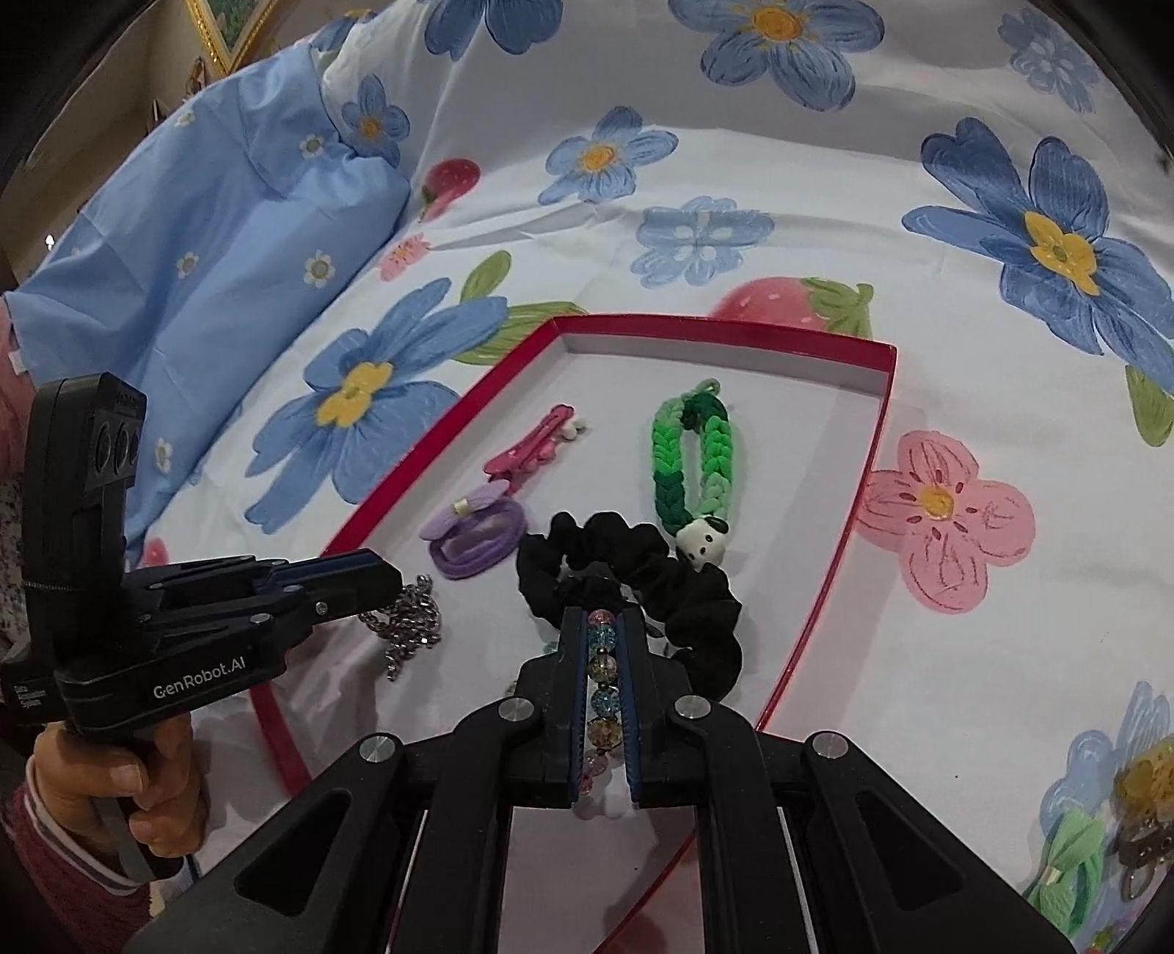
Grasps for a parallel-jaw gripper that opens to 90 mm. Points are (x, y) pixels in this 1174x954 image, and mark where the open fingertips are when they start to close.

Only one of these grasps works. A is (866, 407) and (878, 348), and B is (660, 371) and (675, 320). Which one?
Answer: B

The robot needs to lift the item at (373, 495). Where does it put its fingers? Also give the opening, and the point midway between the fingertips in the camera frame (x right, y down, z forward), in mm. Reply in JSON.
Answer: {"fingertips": [[834, 433], [921, 466]], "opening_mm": 40, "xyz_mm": [112, -22, 155]}

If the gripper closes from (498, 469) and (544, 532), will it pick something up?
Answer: No

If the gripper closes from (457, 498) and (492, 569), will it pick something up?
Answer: Yes

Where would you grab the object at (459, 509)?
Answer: [[459, 487], [494, 580]]

